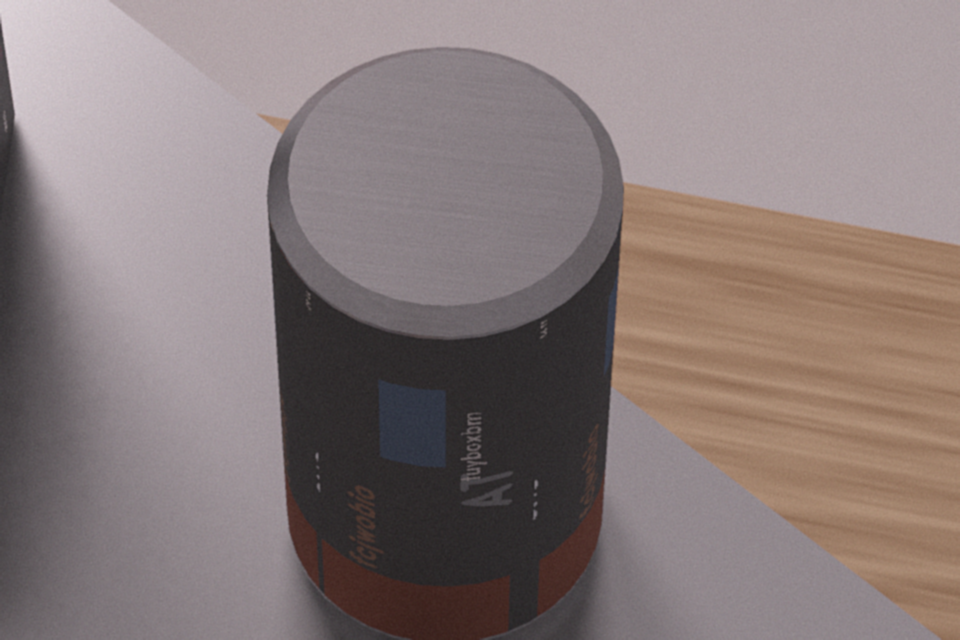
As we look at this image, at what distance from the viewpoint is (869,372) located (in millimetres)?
1179

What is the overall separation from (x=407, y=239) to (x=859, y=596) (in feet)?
0.50

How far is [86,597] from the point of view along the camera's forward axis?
2.657 feet

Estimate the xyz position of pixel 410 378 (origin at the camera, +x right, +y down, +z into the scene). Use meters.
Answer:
(-0.013, 0.011, 0.718)

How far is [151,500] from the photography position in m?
0.82

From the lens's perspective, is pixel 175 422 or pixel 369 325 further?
pixel 175 422

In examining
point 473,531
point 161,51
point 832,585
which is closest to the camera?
point 473,531

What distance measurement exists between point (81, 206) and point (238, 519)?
0.09 m

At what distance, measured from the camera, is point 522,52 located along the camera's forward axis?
2.35 meters

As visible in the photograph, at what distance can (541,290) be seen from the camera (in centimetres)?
70.7

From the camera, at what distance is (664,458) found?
2.722ft

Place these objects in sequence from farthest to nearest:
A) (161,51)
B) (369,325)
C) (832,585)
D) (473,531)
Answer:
(161,51) > (832,585) > (473,531) > (369,325)

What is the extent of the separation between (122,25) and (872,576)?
0.35m

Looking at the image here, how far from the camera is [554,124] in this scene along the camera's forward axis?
72.7 centimetres

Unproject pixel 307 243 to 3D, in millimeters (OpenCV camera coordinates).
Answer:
(-31, -14, 712)

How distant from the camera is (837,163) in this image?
2.30 meters

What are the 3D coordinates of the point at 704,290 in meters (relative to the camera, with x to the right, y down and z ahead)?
(0.069, -0.009, 1.196)

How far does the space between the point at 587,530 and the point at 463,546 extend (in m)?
0.04

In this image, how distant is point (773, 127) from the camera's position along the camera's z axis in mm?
2316

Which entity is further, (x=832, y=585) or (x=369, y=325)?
(x=832, y=585)

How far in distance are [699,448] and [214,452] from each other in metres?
0.36

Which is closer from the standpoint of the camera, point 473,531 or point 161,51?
point 473,531
